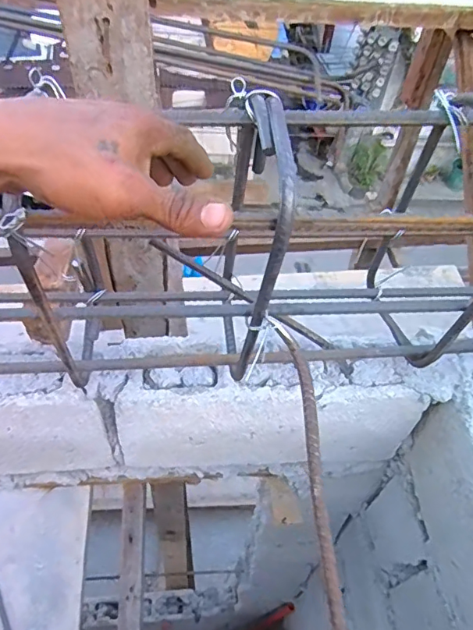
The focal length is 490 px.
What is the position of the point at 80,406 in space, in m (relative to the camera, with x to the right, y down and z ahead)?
(-0.181, 0.106, 0.569)

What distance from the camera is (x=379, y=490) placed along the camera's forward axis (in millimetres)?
875

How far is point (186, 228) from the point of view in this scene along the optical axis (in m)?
0.240

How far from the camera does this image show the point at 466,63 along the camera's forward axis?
1250 mm

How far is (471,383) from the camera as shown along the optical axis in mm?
609

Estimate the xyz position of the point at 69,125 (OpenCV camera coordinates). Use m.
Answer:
(-0.075, -0.085, 0.221)

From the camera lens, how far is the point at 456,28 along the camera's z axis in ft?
3.969

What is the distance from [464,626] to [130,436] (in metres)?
0.473

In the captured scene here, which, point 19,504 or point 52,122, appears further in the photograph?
point 19,504

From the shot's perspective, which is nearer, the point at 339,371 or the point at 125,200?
the point at 125,200

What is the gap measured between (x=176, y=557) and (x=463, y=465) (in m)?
1.854

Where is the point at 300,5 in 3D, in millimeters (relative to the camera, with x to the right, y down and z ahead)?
(147, -719, 1140)

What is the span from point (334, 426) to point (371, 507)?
342 mm

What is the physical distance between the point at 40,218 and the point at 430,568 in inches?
26.95

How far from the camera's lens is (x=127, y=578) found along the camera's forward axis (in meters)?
1.201

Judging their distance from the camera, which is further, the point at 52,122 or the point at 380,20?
the point at 380,20

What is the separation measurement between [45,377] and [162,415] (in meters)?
0.144

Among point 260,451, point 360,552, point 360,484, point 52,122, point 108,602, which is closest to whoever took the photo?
point 52,122

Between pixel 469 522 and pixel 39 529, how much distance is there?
108.5cm

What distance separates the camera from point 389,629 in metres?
0.844

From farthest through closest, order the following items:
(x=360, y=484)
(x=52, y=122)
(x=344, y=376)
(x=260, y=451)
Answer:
1. (x=360, y=484)
2. (x=260, y=451)
3. (x=344, y=376)
4. (x=52, y=122)

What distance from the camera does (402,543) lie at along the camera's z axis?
2.547 feet

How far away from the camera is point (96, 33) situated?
1.954 feet
